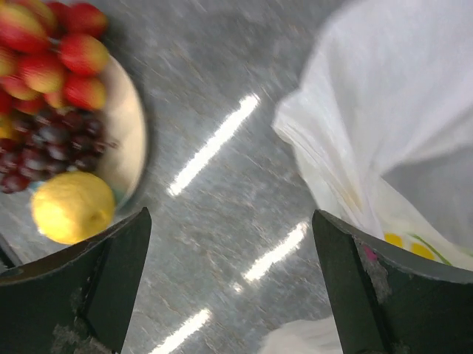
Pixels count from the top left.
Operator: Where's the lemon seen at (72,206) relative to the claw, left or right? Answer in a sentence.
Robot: To line up with the lemon seen at (72,206), the gripper must shift left.
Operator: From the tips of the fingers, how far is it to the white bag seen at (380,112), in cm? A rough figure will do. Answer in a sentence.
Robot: The separation between the fingertips and the white bag seen at (380,112) measures 15 cm.
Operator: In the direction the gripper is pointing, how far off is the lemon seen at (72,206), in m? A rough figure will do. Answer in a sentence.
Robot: Projected onto the approach axis, the distance from the fingertips to the lemon seen at (72,206) comes to 0.07 m.
